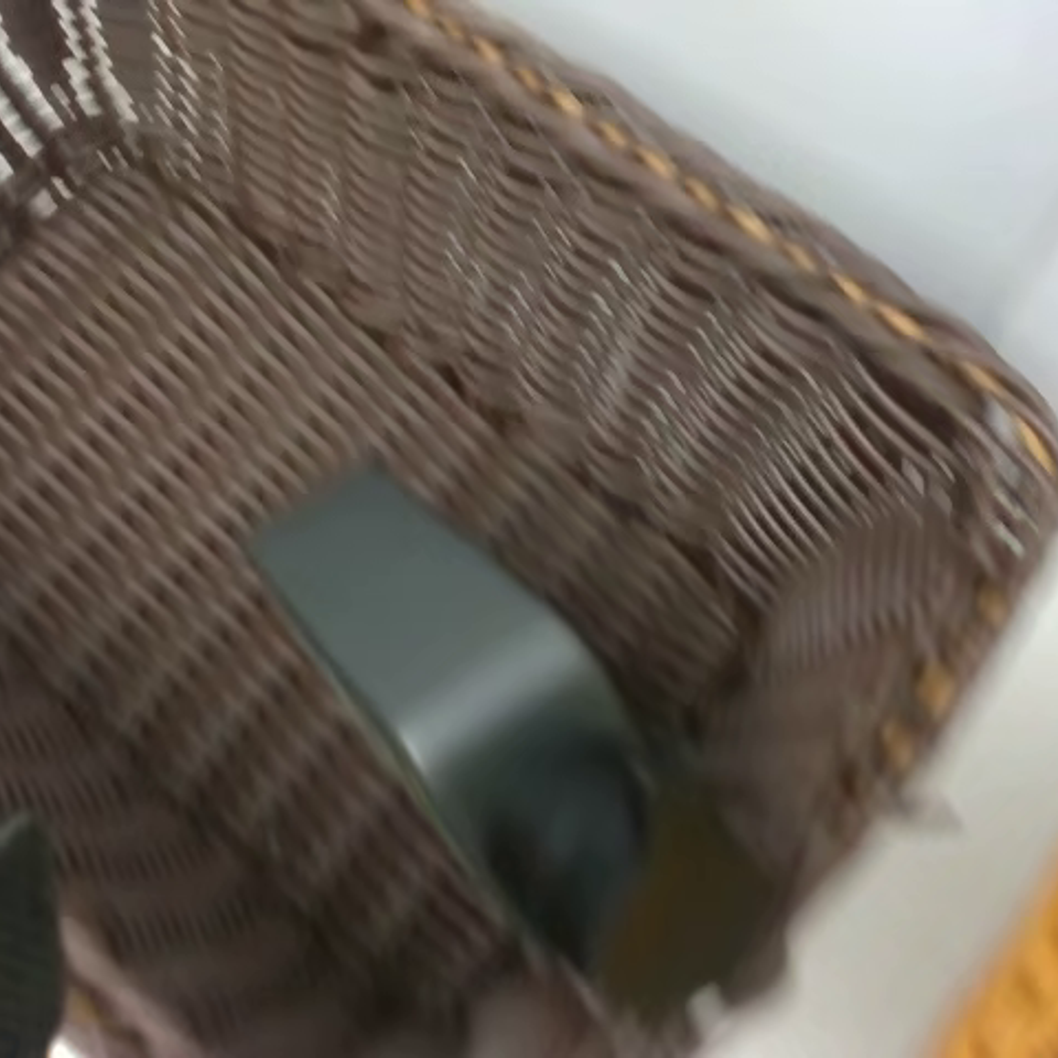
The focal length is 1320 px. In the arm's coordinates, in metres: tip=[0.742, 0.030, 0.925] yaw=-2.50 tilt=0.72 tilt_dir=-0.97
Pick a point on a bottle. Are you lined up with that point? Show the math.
Bottle: at (479, 730)
Where the gripper would land if lowered vertically: (537, 942)
Gap right in the image: about -0.012 m
Gap up in the image: about 0.030 m
Image right, in the arm's axes = (cos(yaw), sin(yaw)) = (cos(-2.50), sin(-2.50)) = (-0.801, -0.598)
Image up, in the arm's axes = (-sin(yaw), cos(yaw)) = (0.598, -0.801)
Move = gap right * image right + gap up * image up = -0.012 * (-0.801, -0.598) + 0.030 * (0.598, -0.801) = (0.028, -0.017) m
New position = tip + move = (0.742, 0.030) + (0.028, -0.017) = (0.770, 0.013) m
Distance to move = sqrt(0.028^2 + (-0.017)^2) = 0.033 m
Lined up (within 0.02 m)? 0.033 >= 0.02, so no
